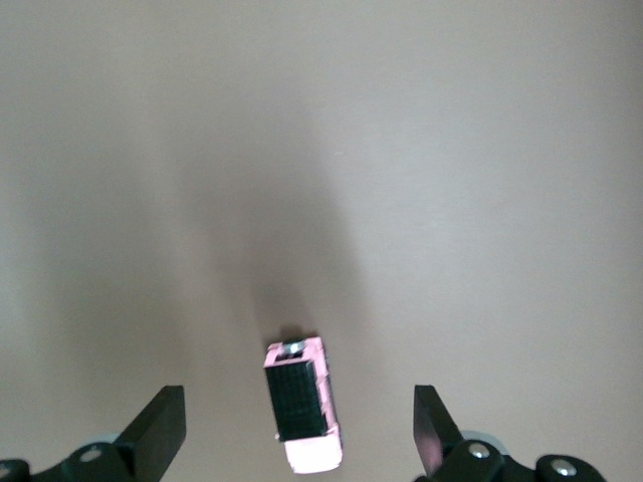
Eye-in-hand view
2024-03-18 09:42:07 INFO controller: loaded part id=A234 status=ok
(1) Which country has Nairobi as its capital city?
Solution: Kenya
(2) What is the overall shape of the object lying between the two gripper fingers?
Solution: It is roughly a long rectangular box.
(3) What's the camera's distance to the jeep at x=301, y=407? Roughly is fine.
Solution: 304mm
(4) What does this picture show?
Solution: It shows a pink and black toy vehicle on a smooth grey surface between the black fingers of a gripper.
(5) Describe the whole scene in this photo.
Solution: A small pink toy vehicle with a dark top sits on a plain, pale grey surface. Two black gripper fingers reach in from the lower left and lower right corners. Soft shadows spread across the surface above the toy.
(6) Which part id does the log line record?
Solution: The log line records the part id A234.
